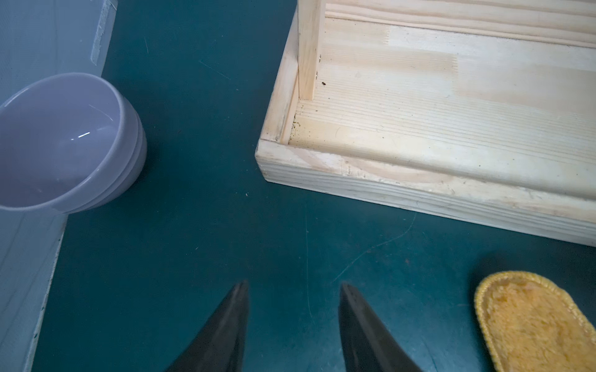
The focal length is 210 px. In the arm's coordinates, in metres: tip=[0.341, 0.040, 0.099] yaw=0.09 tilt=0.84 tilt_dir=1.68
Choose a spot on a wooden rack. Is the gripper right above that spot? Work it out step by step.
Wooden rack: pixel (419, 180)
Going straight down, the gripper lands at: (297, 282)
Error right in the picture ≈ 0.089 m
Error up in the picture ≈ 0.067 m
Picture right, in the arm's axes = (cos(yaw), sin(yaw)) = (cos(0.09), sin(0.09)) = (0.996, 0.090)
Picture up, in the arm's axes = (-sin(yaw), cos(yaw)) = (-0.090, 0.996)
Move = error right × picture right + error up × picture up = 0.089 × (0.996, 0.090) + 0.067 × (-0.090, 0.996) = (0.083, 0.075) m
Target = tip + move = (0.341, 0.040) + (0.083, 0.075) = (0.424, 0.115) m
Distance to move = √(0.083² + 0.075²) = 0.112 m
Lined up (within 0.02 m)? 0.112 ≥ 0.02, so no
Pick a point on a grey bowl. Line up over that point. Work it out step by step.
Grey bowl: pixel (61, 141)
Going straight down, the gripper lands at: (297, 282)
Error right in the picture ≈ -0.232 m
Error up in the picture ≈ 0.119 m
Picture right, in the arm's axes = (cos(yaw), sin(yaw)) = (cos(0.09), sin(0.09)) = (0.996, 0.090)
Picture up, in the arm's axes = (-sin(yaw), cos(yaw)) = (-0.090, 0.996)
Move = error right × picture right + error up × picture up = -0.232 × (0.996, 0.090) + 0.119 × (-0.090, 0.996) = (-0.242, 0.098) m
Target = tip + move = (0.341, 0.040) + (-0.242, 0.098) = (0.099, 0.138) m
Distance to move = √((-0.242)² + 0.098²) = 0.261 m
Lined up before the move (within 0.02 m)? 0.261 ≥ 0.02, so no
